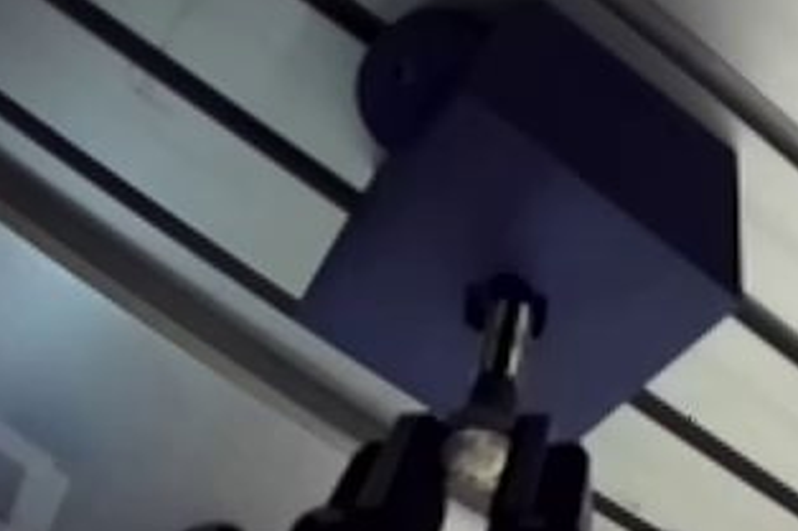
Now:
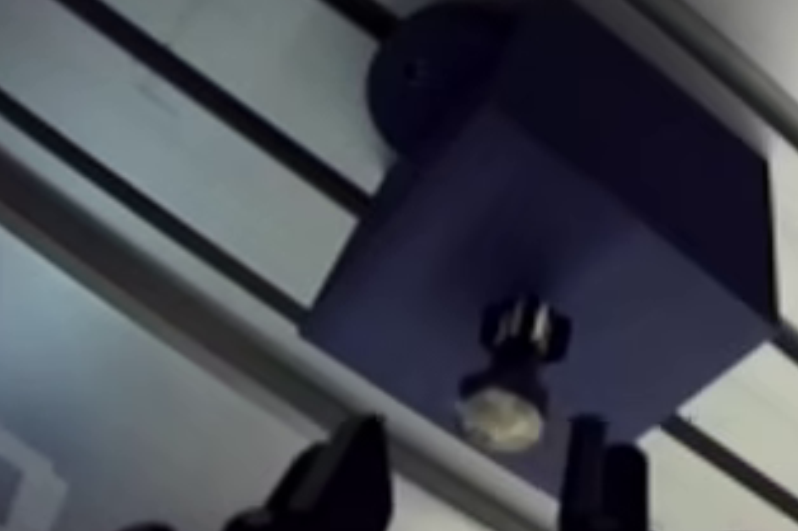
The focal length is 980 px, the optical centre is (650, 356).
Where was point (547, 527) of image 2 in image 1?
hidden
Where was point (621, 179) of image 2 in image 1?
[583, 155]
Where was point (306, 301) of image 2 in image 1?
[297, 292]
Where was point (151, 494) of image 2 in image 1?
[153, 486]
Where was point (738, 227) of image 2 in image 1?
[698, 202]
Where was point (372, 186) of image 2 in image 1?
[362, 182]
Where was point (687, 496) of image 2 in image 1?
[667, 477]
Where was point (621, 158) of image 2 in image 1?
[584, 137]
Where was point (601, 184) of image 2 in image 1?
[563, 158]
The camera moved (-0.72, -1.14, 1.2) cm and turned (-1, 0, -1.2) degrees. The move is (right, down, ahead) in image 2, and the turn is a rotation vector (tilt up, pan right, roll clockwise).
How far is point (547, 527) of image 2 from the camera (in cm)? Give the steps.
Match in image 1: hidden, so can't triangulate
Depth ≈ 35.3 cm
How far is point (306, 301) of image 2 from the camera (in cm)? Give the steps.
Match in image 1: (297, 292)
Lens distortion: too large to triangulate
Depth ≈ 29.1 cm
